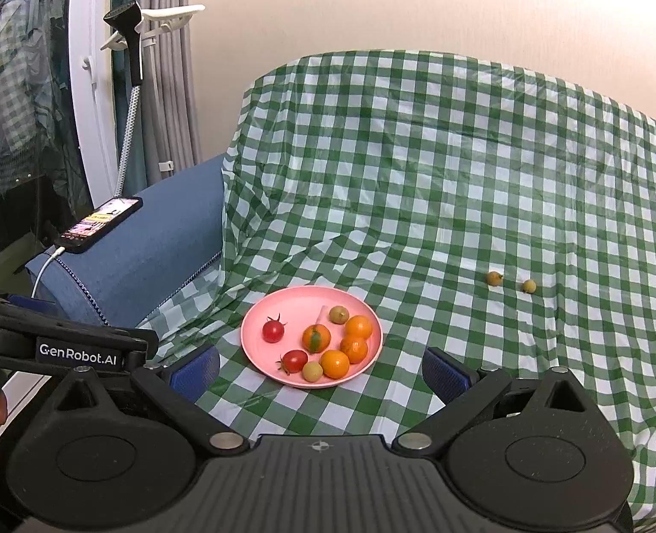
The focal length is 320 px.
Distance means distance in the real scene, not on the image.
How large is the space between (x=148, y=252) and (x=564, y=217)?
2.677 ft

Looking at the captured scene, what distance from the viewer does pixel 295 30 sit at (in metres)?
0.782

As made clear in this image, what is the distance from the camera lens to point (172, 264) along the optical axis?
18.31 inches

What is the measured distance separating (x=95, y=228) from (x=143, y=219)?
84 mm

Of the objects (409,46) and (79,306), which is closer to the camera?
(79,306)

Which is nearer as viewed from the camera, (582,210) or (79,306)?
(79,306)

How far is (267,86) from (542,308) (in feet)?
2.652

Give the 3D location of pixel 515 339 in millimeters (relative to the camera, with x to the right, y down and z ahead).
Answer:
(301, 116, 441)

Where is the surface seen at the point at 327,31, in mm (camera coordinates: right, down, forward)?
(1, -693, 758)

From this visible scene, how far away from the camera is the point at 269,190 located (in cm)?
69.9

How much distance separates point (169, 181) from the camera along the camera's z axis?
56.3 cm

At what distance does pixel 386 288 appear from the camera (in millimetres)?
558

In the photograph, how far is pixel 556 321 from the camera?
1.524 feet

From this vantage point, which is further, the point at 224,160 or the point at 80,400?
the point at 224,160

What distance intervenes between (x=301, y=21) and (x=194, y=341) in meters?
0.926

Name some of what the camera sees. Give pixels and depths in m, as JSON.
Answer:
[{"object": "green-and-white checked tablecloth", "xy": [410, 179], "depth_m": 0.684}, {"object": "blue fabric armrest", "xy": [153, 239], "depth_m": 0.433}, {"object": "black smartphone", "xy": [98, 224], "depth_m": 0.383}, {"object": "round pink plastic plate", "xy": [256, 325], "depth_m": 0.454}]

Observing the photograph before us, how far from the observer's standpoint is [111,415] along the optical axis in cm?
5.5

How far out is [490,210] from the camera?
0.627m
